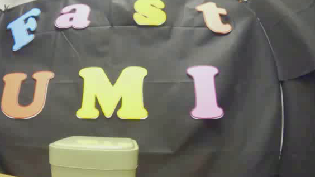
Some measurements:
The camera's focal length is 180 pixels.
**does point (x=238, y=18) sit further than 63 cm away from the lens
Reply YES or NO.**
YES

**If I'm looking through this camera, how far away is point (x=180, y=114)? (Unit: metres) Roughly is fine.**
Approx. 0.86 m

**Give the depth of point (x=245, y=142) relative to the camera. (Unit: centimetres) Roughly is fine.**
Approx. 82 cm

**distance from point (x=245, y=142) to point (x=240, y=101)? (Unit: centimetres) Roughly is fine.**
Approx. 24 cm

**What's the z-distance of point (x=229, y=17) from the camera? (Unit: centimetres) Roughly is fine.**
Approx. 99 cm

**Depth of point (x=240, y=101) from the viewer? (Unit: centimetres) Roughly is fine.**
Approx. 87 cm

